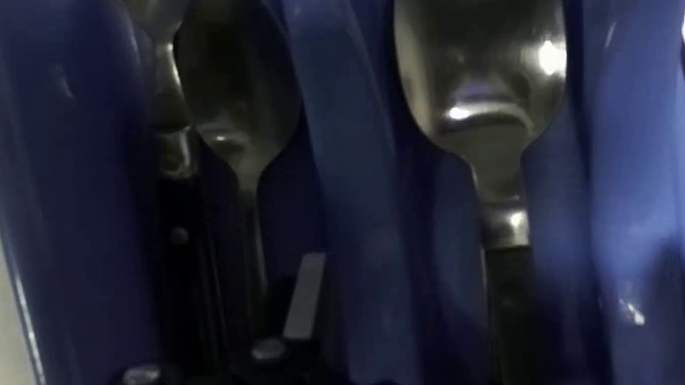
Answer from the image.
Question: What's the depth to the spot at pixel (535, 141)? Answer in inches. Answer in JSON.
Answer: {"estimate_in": 7}

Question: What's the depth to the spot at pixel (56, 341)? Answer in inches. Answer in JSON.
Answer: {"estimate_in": 6}

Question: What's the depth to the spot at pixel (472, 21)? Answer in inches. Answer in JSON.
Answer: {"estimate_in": 6}

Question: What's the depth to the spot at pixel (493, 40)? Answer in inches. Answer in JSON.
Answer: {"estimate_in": 6}

